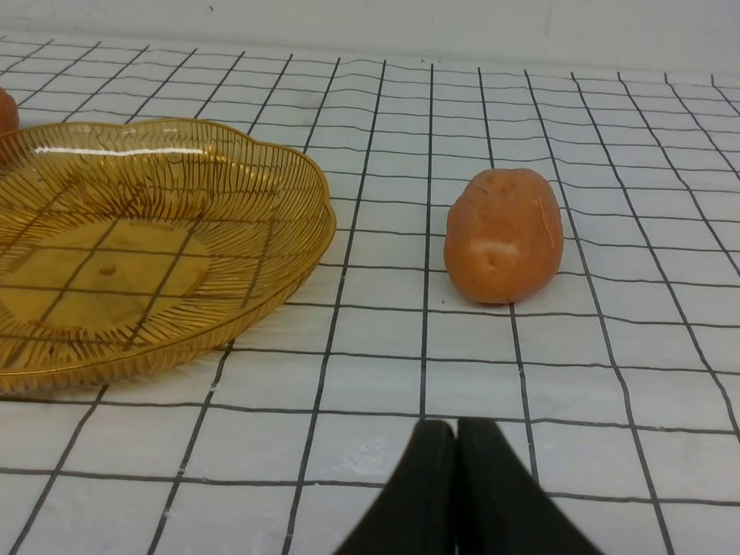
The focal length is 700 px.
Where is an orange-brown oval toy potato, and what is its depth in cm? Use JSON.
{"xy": [502, 234], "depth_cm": 35.2}
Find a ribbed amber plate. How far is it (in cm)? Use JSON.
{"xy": [102, 247], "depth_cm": 40.6}
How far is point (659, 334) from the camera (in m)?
0.371
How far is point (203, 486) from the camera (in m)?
0.273
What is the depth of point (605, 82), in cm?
71.3
